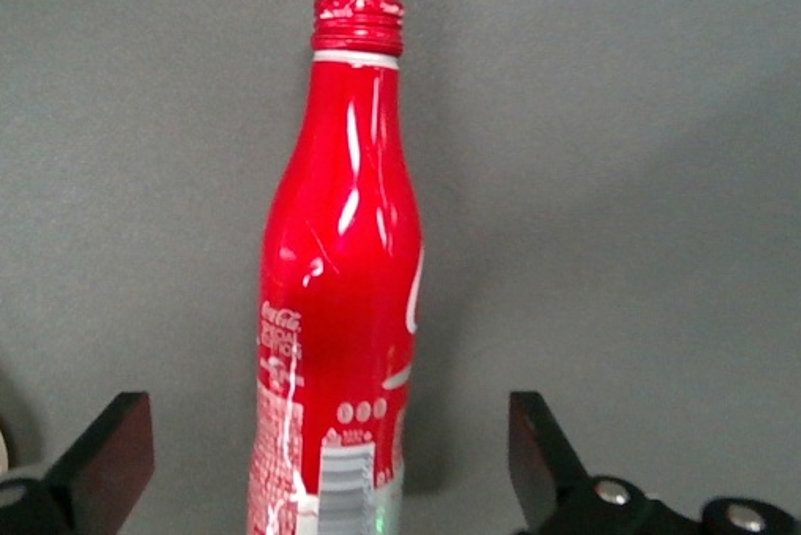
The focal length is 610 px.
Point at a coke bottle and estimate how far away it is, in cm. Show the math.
Pixel: (336, 321)
Opposite edges: (261, 278), (418, 289)
Span in the image = √((418 − 261)² + (289 − 278)²) = 157 px
Actual span ≈ 4.7 cm
Depth = focal length × actual span ÷ span in the image = 610 × 4.7 ÷ 157 = 18.3 cm
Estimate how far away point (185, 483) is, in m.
0.23
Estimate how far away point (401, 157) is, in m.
0.19
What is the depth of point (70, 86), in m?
0.22
